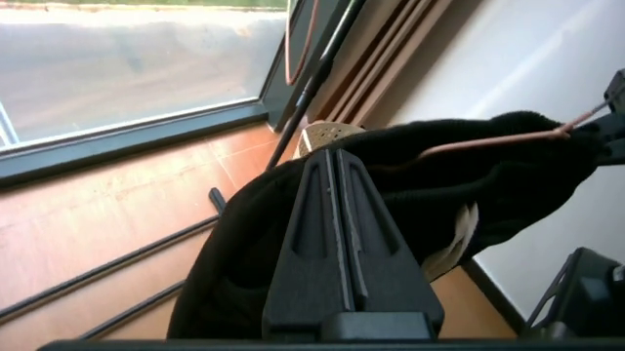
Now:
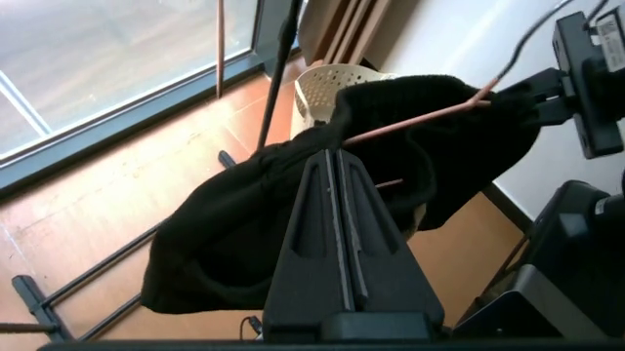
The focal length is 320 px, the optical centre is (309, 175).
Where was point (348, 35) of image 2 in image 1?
[351, 101]
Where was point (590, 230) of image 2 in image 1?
[611, 296]
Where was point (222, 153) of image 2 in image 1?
[213, 190]
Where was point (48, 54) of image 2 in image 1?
[65, 61]
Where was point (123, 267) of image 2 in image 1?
[79, 297]
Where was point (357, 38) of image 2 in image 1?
[359, 106]
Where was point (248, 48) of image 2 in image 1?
[255, 97]
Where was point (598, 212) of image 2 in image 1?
[617, 278]
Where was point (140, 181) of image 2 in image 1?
[121, 205]
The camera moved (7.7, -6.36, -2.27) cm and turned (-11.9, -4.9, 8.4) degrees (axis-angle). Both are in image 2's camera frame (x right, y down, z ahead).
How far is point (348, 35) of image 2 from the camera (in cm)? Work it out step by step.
In image 1: (351, 101)
Lens distortion: small
Without the rotation = (351, 101) rotated by (11.9, 4.9, -8.4) degrees = (366, 17)
Disparity in x = 366 - 348 = 18 px
Pixels from centre = 366 - 309 = 57 px
Depth = (focal length * move right - pixels from centre * move ahead) / disparity = (320 * 7.7 - 57 * (-2.27)) / 18 = (2464 - (-129.39)) / 18 = 2593.39 / 18 = 144.1 cm
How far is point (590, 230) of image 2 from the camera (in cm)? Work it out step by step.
In image 1: (611, 296)
Lens distortion: small
Without the rotation = (611, 296) rotated by (11.9, 4.9, -8.4) degrees = (663, 184)
Disparity in x = 663 - 590 = 73 px
Pixels from centre = 663 - 309 = 354 px
Depth = (focal length * move right - pixels from centre * move ahead) / disparity = (320 * 7.7 - 354 * (-2.27)) / 73 = (2464 - (-803.58)) / 73 = 3267.58 / 73 = 44.8 cm
